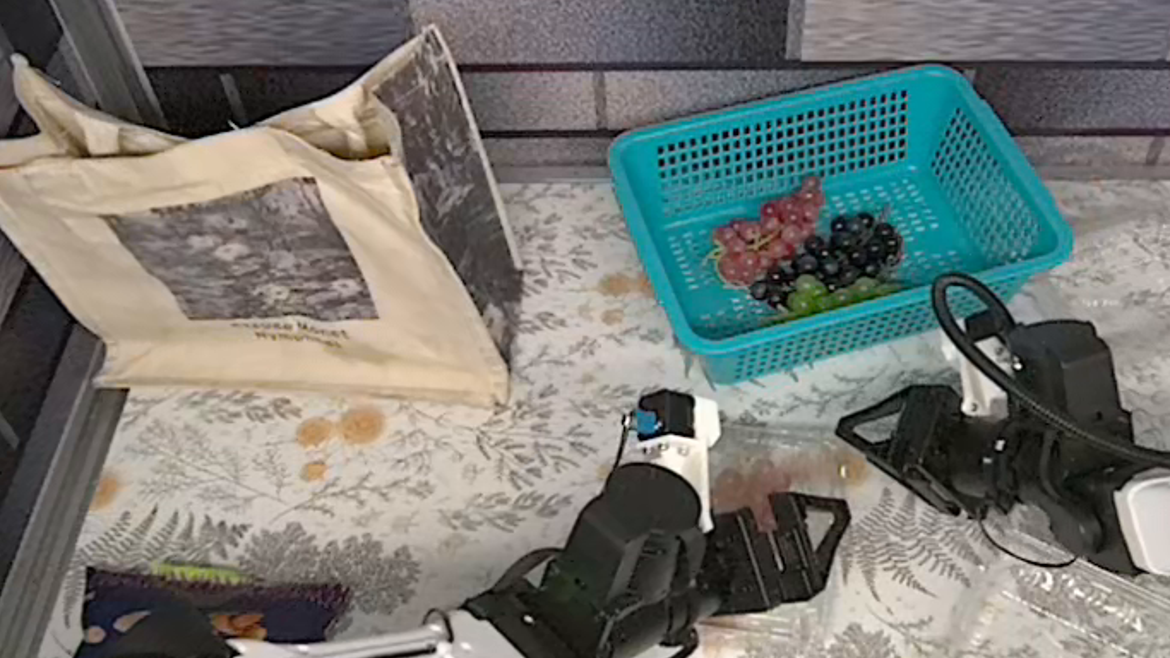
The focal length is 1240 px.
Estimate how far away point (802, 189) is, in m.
1.196
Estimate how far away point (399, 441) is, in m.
1.045
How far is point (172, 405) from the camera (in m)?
1.072
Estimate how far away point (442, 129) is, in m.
0.950
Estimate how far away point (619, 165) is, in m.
1.107
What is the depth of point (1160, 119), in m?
1.240
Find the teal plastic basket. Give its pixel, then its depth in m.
(776, 233), 1.147 m
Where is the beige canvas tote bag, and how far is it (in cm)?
(362, 242), 94.8 cm
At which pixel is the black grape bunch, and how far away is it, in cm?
(852, 245), 112.8 cm
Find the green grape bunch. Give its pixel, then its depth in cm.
(807, 297), 108.3 cm
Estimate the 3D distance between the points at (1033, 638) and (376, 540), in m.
0.514
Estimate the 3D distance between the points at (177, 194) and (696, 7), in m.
0.485
